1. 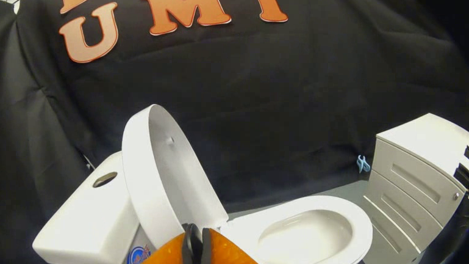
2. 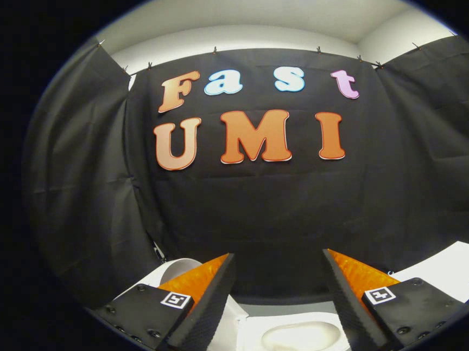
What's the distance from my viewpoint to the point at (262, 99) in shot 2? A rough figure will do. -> 0.99 m.
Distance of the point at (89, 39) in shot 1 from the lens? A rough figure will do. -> 0.68 m.
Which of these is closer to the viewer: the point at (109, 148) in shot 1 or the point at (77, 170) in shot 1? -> The point at (77, 170) in shot 1.
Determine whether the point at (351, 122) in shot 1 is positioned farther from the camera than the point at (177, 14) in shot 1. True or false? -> True.
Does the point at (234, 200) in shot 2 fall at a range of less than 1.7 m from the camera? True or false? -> True.
